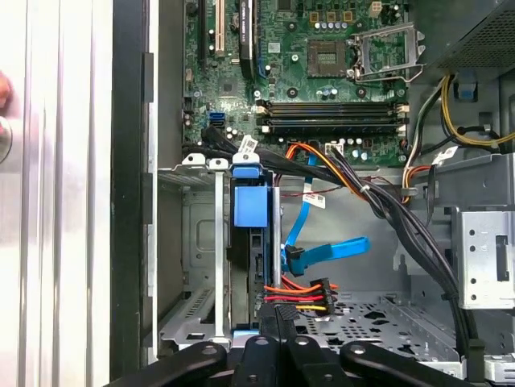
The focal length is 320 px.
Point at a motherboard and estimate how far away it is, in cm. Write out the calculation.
Location: (282, 72)
Edge pixels: (184, 79), (407, 83)
Apparent size = √((407 − 184)² + (83 − 79)²) = 223 px
Physical size ≈ 24.3 cm
Distance from the camera = focal length × physical size / apparent size = 320 × 24.3 / 223 = 34.9 cm
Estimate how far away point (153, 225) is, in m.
0.198
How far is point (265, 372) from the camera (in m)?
0.093
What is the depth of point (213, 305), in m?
0.285
